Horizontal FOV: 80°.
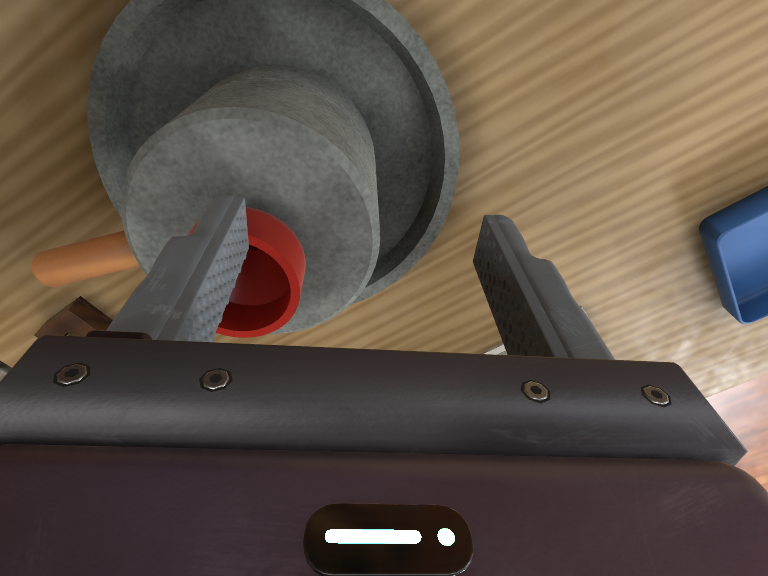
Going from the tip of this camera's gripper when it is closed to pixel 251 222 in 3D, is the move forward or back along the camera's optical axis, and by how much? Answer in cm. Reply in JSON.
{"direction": "forward", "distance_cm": 3.2}

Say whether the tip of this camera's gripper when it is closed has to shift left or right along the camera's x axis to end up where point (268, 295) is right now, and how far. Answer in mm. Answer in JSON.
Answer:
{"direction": "left", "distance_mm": 51}

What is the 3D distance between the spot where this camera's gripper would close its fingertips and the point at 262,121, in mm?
80

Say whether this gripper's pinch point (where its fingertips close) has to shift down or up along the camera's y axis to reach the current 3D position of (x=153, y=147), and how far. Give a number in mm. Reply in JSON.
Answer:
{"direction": "up", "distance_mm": 43}

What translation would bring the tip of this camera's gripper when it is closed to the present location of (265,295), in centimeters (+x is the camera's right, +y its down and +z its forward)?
(-5.3, 2.4, 6.8)

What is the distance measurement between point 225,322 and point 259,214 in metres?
0.05

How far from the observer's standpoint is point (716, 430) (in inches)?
2.81

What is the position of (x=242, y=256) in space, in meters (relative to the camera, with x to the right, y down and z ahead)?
(-0.047, -0.010, 0.151)

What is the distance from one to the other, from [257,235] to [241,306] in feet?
0.18

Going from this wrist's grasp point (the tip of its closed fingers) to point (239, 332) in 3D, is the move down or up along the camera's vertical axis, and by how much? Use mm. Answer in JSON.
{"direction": "down", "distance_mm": 41}

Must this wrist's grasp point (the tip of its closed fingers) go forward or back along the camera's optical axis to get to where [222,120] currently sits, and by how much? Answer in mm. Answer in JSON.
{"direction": "forward", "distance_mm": 37}

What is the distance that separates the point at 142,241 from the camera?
232 mm

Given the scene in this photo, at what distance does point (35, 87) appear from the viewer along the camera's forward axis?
0.32m

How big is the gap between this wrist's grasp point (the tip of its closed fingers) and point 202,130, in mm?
97

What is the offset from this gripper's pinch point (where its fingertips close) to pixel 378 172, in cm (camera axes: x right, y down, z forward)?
(0.3, -6.4, 17.3)

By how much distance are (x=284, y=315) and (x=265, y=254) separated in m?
0.04

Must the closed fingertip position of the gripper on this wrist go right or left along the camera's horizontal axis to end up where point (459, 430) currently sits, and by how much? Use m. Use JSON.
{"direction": "right", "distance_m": 0.018}

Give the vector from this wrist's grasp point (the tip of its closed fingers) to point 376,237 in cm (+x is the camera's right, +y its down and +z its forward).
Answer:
(0.3, -0.6, 7.6)

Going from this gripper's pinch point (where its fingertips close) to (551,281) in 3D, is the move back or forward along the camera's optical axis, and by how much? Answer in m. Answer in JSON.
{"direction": "back", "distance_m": 0.036}

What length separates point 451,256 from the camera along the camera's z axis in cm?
41.4
